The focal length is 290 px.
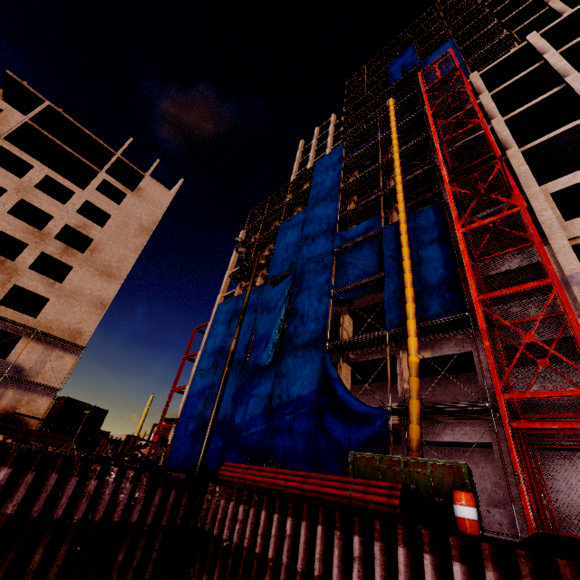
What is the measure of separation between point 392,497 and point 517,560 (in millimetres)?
2223

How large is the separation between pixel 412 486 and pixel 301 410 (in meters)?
11.0

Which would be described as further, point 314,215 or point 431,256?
point 314,215

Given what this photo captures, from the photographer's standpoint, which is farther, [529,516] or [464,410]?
[464,410]

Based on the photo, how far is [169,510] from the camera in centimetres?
919

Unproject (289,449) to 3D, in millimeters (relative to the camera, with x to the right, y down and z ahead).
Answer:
(-25, 8834, 16016)

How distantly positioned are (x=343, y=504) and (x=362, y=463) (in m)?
3.40

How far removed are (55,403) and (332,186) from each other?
129 feet

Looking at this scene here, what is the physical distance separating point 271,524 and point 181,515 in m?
3.46

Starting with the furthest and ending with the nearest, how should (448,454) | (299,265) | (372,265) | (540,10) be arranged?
(540,10) → (299,265) → (372,265) → (448,454)

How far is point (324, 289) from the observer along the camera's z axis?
20984mm

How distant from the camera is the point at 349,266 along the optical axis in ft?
69.4

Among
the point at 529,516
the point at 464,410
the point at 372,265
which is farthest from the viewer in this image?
the point at 372,265

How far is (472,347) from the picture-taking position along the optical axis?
554 inches

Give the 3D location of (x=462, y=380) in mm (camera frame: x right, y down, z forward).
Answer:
(10297, 5378, 17297)

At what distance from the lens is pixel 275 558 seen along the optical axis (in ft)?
24.0

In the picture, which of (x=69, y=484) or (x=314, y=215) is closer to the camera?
(x=69, y=484)

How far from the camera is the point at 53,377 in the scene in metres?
26.4

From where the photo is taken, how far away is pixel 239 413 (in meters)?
20.5

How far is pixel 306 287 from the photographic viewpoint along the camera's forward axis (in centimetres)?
2262

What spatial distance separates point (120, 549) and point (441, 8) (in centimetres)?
6404

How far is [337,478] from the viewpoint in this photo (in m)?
7.49

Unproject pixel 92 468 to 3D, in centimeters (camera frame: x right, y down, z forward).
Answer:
(-560, 506, 824)
